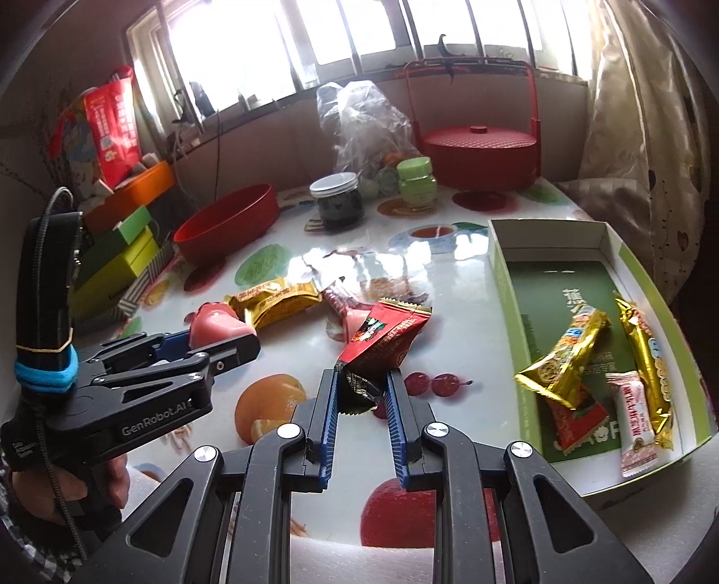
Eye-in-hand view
<question>1.9 inches: is the surface at [166, 417] farther than that from the camera?</question>
<answer>yes</answer>
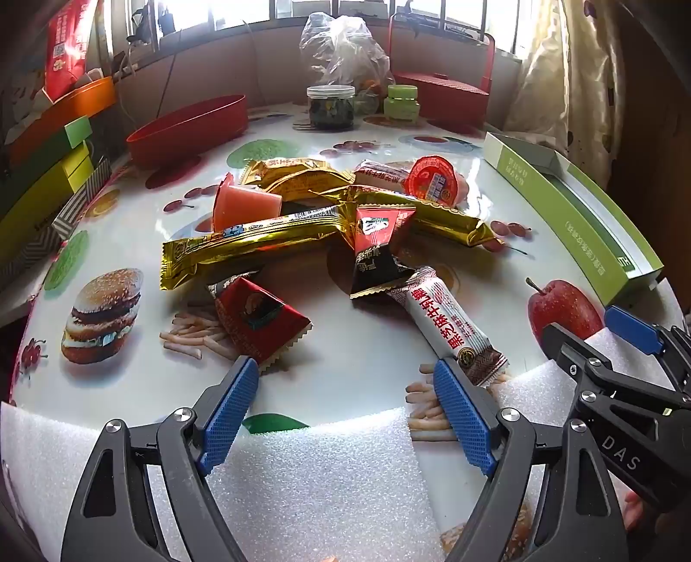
<question>3.6 inches: is the surface at [413, 169] farther than that from the camera?</question>
<answer>yes</answer>
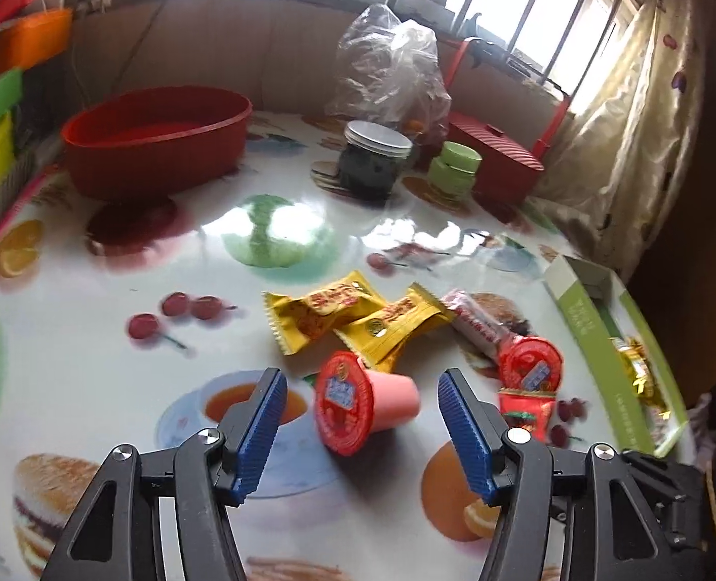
<question>2.1 inches: is the surface at [562, 526] farther than that from the camera?</question>
<answer>yes</answer>
